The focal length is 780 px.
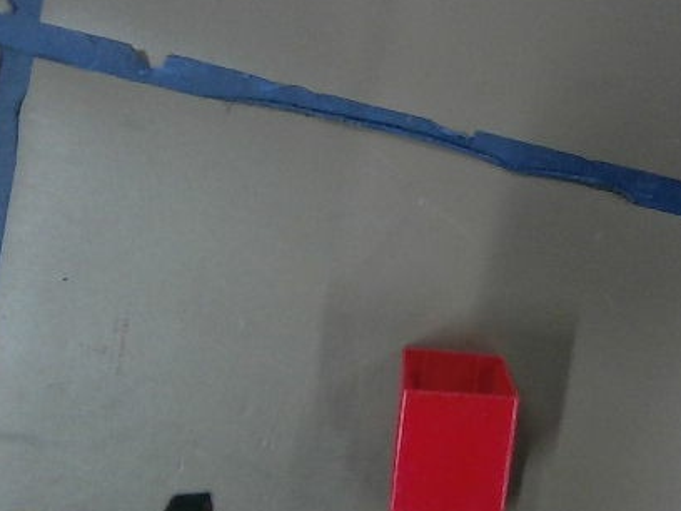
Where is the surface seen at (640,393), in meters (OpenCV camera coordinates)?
(0.088, 0.040, 0.224)

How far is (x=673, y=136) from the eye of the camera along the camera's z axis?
0.689 ft

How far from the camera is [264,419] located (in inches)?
9.15

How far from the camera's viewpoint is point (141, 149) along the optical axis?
21.9 centimetres

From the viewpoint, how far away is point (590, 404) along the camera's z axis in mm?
226

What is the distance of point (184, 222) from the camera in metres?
0.222

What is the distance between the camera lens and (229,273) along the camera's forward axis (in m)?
0.225

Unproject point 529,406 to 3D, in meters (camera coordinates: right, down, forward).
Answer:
(0.056, 0.044, 0.227)

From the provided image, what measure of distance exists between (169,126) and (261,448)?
0.320 feet

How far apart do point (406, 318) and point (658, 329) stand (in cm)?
7.3

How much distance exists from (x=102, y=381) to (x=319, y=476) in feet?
0.228

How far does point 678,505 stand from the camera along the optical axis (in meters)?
0.230

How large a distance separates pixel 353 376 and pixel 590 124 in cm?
9.9

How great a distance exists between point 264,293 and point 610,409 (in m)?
0.107

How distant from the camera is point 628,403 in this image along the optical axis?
0.225 metres

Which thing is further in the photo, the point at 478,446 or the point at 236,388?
the point at 236,388

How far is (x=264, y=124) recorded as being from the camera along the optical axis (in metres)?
0.216

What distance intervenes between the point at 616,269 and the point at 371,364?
0.076 m

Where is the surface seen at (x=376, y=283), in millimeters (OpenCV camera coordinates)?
(10, 8, 223)

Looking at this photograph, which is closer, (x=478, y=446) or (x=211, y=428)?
(x=478, y=446)
